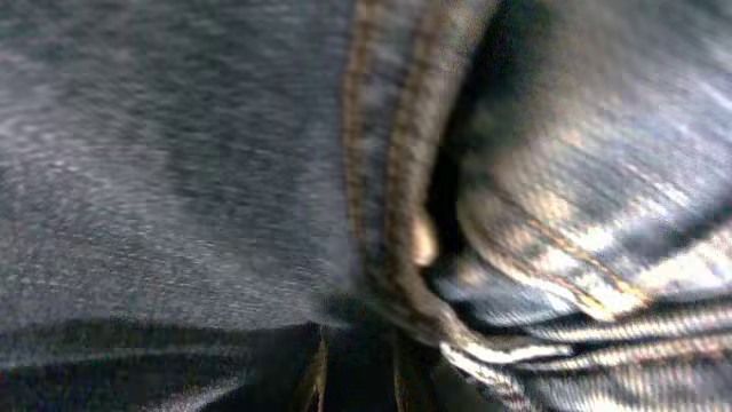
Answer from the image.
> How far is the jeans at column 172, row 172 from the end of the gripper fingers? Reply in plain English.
The gap from the gripper tips to the jeans at column 172, row 172 is around 6.1 cm.
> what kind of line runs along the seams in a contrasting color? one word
Stitching
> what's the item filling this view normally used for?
Wearing as clothing
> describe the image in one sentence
A blurry close-up of dark blue and faded blue denim, with seams and folds filling the frame.
